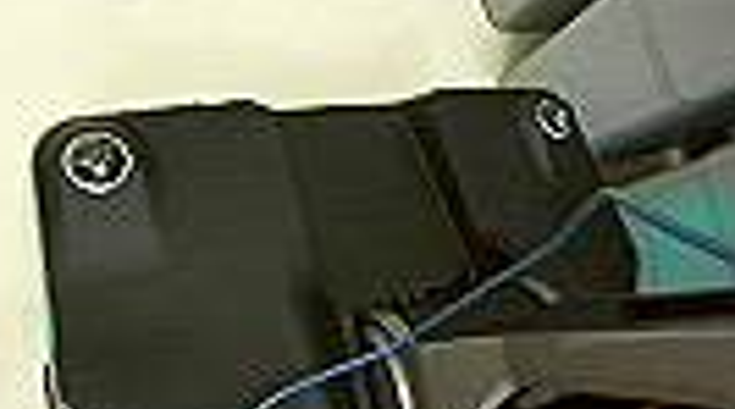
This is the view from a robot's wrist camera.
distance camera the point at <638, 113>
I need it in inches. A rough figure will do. roughly 30 inches
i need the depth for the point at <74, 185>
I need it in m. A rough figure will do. roughly 0.42 metres
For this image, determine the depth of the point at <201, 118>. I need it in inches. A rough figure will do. roughly 19 inches
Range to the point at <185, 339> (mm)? roughly 408 millimetres
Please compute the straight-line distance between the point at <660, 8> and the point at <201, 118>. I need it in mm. roughly 635 millimetres
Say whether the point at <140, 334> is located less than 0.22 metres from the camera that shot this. no
